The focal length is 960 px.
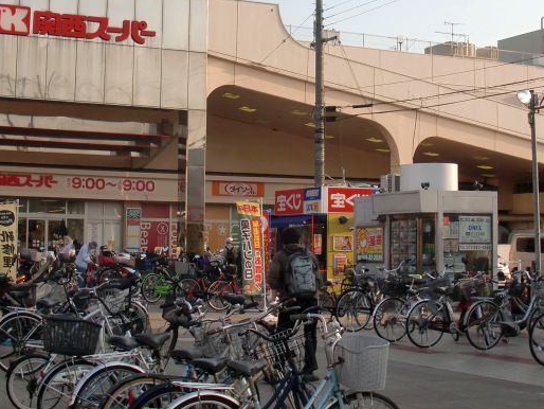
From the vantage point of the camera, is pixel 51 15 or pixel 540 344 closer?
pixel 540 344

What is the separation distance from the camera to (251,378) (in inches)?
237

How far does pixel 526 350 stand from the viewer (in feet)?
47.9

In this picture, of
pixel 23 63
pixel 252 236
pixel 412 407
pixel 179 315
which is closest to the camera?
pixel 179 315

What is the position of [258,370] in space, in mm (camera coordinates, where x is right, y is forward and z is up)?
(-83, 6092, -1027)

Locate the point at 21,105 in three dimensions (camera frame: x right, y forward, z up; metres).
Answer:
(-10.23, 39.03, 4.04)

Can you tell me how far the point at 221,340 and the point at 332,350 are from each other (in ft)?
7.76

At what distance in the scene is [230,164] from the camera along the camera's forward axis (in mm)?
46799

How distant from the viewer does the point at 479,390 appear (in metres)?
10.8

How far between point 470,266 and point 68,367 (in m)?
15.1

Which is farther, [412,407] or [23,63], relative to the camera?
[23,63]

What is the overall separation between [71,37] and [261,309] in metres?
27.7

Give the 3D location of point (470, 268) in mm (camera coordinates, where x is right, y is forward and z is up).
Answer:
(4364, 21350, -1396)

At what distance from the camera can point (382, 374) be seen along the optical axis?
603 centimetres

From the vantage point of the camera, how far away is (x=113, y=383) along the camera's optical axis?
697 cm

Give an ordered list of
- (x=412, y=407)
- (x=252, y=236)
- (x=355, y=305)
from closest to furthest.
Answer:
(x=412, y=407), (x=355, y=305), (x=252, y=236)

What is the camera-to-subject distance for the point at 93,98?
36844 millimetres

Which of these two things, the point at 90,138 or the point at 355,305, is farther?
the point at 90,138

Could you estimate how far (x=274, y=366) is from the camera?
636 centimetres

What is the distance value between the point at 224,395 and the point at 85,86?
3224cm

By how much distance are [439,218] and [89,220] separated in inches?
941

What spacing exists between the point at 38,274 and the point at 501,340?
23.3 feet

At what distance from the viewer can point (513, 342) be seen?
15.5 meters
